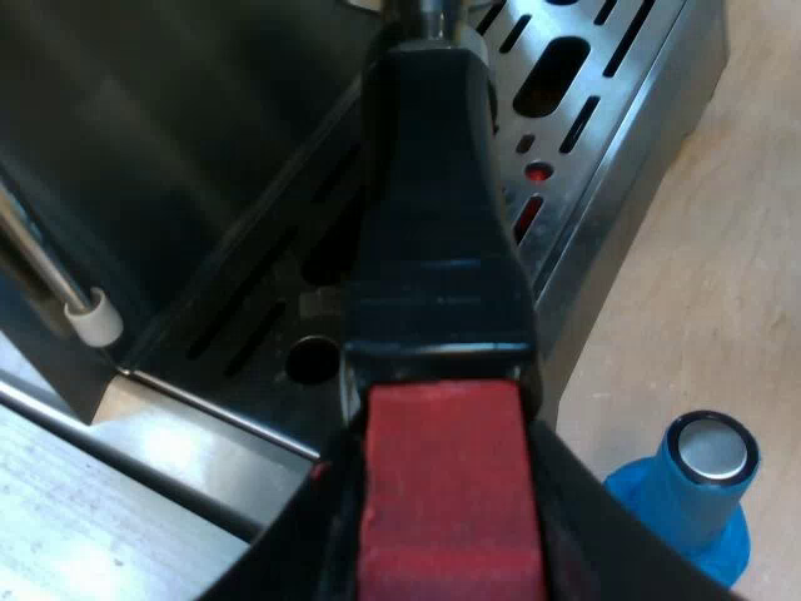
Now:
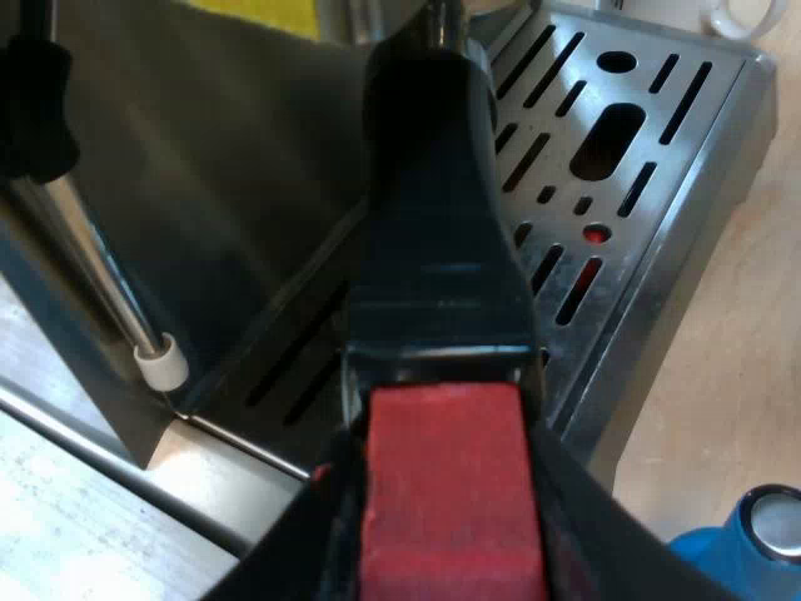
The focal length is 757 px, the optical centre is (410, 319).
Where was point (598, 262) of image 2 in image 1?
[539, 200]
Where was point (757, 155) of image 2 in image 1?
[707, 85]
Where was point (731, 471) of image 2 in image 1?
[677, 401]
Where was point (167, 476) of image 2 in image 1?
[112, 432]
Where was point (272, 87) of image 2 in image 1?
[190, 31]
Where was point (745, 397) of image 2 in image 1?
[692, 329]
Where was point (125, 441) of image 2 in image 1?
[68, 399]
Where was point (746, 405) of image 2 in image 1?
[693, 336]
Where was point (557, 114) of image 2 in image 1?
[502, 50]
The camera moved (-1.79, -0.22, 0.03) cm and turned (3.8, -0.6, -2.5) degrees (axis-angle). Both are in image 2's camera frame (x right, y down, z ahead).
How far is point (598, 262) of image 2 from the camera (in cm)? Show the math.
Match in image 1: (539, 200)
Lens distortion: small
Without the rotation = (539, 200) rotated by (-3.8, 0.6, 2.5) degrees = (550, 257)
Disparity in x = 550 - 598 = -48 px
Pixels from centre = 550 - 410 = 140 px
Depth = (focal length × move right - pixels from centre × move ahead) / disparity = (757 × (-1.79) - 140 × 0.03) / (-48) = (-1355.03 - 4.2) / (-48) = -1359.23 / (-48) = 28.3 cm
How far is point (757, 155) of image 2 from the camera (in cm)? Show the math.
Match in image 1: (707, 85)
Lens distortion: small
Without the rotation = (707, 85) rotated by (-3.8, 0.6, 2.5) degrees = (720, 151)
Disparity in x = 720 - 757 = -37 px
Pixels from centre = 720 - 410 = 310 px
Depth = (focal length × move right - pixels from centre × move ahead) / disparity = (757 × (-1.79) - 310 × 0.03) / (-37) = (-1355.03 - 9.3) / (-37) = -1364.33 / (-37) = 36.9 cm
